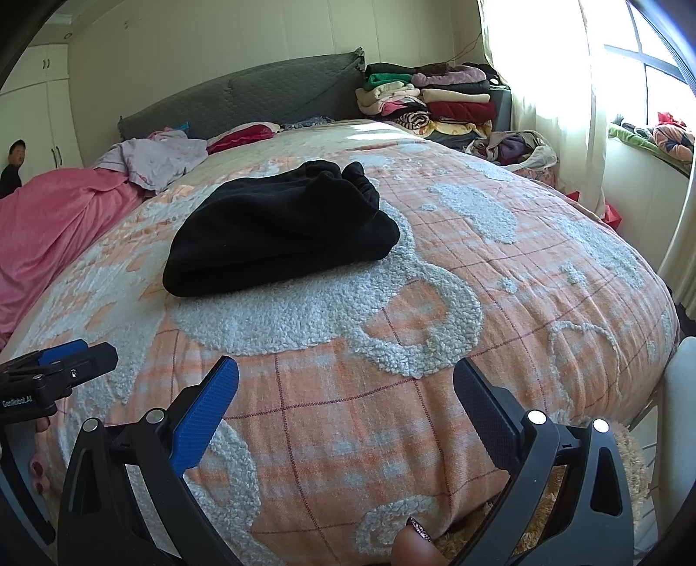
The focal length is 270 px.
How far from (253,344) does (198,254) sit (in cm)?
8.6

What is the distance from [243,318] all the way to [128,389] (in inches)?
4.67

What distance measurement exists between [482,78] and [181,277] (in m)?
2.130

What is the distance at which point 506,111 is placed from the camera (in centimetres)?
130.2

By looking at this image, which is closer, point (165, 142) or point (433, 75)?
point (165, 142)

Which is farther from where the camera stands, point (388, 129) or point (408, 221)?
point (388, 129)

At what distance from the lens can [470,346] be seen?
157 mm

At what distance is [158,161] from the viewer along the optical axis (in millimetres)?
834

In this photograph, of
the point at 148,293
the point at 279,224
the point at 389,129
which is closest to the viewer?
the point at 279,224

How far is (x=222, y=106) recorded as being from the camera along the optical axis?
5.237ft

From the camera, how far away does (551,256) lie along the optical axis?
215 mm

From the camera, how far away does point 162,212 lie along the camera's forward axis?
1.636ft

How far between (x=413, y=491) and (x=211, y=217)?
0.820 ft

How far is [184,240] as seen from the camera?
0.657ft

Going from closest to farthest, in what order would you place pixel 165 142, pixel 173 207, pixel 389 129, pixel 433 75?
pixel 173 207
pixel 389 129
pixel 165 142
pixel 433 75

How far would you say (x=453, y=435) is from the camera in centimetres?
12.5

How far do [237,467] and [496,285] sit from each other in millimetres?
221

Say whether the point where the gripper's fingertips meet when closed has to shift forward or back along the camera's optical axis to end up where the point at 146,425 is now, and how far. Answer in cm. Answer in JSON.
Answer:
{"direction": "back", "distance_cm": 7.3}

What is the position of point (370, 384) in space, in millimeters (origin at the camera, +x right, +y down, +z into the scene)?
(15, 59, 152)

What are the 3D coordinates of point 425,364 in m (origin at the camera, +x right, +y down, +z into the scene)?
(0.049, 0.049, 0.156)

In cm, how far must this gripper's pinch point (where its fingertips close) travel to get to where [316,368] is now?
4.2

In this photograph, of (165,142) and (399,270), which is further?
(165,142)

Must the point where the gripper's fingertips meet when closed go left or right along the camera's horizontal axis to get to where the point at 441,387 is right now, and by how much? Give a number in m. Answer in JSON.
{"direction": "right", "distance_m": 0.056}

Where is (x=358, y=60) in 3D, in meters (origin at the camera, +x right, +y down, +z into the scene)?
(0.094, -1.799, 1.569)

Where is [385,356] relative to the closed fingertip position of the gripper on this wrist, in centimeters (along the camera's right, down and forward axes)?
(2.3, 0.8, 3.3)

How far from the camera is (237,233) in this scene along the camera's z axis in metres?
0.202

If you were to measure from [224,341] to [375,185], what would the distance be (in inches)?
12.79
